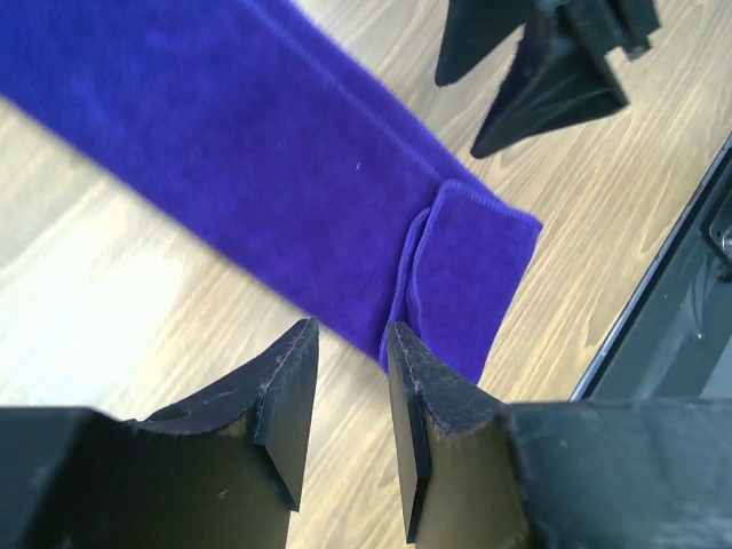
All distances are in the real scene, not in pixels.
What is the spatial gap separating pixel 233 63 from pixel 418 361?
244 mm

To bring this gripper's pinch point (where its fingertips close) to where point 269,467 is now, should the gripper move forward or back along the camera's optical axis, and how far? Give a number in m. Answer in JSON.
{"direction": "back", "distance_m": 0.072}

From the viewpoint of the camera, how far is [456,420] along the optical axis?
0.070 m

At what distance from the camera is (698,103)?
1.435ft

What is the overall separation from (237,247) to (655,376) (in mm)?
405

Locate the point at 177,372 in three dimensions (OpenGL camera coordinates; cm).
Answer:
(-11.7, -5.6, -27.1)

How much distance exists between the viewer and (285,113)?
0.929ft

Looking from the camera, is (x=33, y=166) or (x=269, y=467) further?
(x=33, y=166)

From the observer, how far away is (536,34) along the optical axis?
0.570 ft

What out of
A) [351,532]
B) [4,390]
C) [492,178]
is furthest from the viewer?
[492,178]

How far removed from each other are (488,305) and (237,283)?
181mm

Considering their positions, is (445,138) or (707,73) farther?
(707,73)

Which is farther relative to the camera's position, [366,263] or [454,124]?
[454,124]

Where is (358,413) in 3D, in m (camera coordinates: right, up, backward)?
(-0.008, -0.094, -0.317)

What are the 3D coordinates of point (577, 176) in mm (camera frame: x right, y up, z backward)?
(179, 90, -384)

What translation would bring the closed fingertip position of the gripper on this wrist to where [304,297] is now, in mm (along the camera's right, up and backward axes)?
(-36, 5, -142)

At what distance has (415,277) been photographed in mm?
311

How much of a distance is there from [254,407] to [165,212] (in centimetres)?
22.0

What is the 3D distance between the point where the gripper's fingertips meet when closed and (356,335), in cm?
15.7

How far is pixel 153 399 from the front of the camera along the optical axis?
26.7 cm

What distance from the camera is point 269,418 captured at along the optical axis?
0.077 m

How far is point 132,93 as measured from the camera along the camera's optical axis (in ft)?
0.826

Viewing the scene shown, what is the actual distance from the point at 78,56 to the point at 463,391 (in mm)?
276

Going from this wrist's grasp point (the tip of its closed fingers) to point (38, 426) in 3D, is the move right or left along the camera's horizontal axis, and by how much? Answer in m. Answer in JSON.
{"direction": "left", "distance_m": 0.019}

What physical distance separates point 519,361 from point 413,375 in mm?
301

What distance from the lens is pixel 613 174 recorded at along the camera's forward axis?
0.400 meters

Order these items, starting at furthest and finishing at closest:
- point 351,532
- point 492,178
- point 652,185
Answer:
1. point 652,185
2. point 492,178
3. point 351,532
